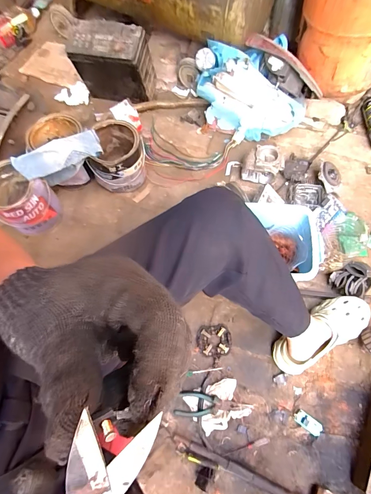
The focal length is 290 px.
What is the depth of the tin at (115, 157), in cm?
87.8
